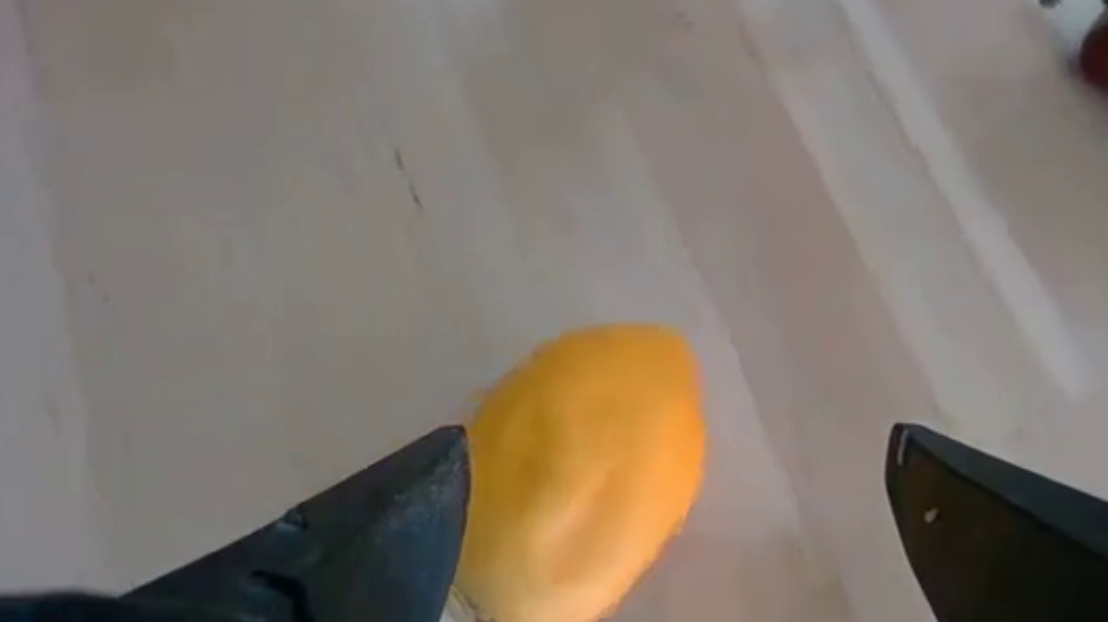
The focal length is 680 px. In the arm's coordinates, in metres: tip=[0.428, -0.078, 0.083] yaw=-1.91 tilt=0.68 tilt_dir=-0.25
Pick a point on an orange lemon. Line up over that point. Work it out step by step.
Orange lemon: pixel (582, 475)
Going straight down, the gripper lands at: (676, 483)
Gap right in the image ≈ -0.019 m
Gap up in the image ≈ 0.001 m
Image right, in the arm's axes = (cos(yaw), sin(yaw)) = (cos(-1.91), sin(-1.91)) = (-0.333, -0.943)
Image up, in the arm's axes = (-sin(yaw), cos(yaw)) = (0.943, -0.333)
Move = gap right × image right + gap up × image up = -0.019 × (-0.333, -0.943) + 0.001 × (0.943, -0.333) = (0.007, 0.018) m
Goal = tip + move = (0.428, -0.078) + (0.007, 0.018) = (0.435, -0.060) m
Length of the move = √(0.007² + 0.018²) = 0.019 m
Already lined up (within 0.02 m)? 0.019 < 0.02, so yes
